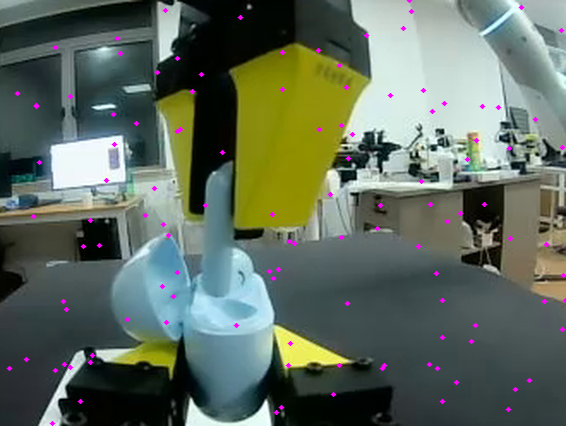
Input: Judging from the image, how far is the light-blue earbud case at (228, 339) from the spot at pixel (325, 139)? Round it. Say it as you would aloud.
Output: Five centimetres.
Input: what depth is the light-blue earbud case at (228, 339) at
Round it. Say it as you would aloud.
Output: Nine centimetres.
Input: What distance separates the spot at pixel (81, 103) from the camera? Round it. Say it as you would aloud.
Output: Two hundred forty-four centimetres.
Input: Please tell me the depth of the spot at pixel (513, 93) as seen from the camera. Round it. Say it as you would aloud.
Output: Two hundred ninety-seven centimetres.
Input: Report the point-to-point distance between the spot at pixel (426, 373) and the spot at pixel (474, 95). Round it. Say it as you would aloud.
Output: Three hundred forty centimetres.
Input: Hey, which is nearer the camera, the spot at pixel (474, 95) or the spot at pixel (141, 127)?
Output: The spot at pixel (141, 127).
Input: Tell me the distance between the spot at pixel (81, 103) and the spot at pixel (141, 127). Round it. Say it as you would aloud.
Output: Fifty-six centimetres.
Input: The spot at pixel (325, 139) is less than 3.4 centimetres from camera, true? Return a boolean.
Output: False
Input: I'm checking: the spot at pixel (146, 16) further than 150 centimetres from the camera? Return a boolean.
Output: True
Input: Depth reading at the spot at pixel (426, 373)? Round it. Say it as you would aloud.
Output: Twenty-four centimetres.
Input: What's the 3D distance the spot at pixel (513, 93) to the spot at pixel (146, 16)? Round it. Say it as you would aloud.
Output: Three hundred fifty-one centimetres.
